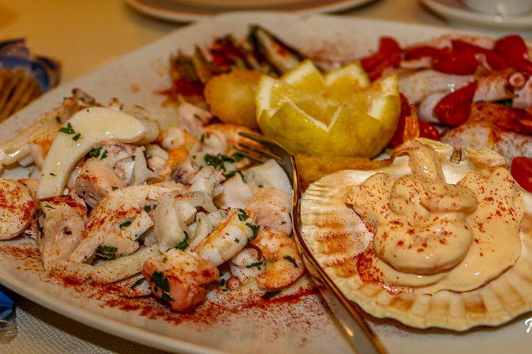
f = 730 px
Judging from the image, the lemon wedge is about 7.0 cm long.
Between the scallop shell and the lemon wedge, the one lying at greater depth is the lemon wedge.
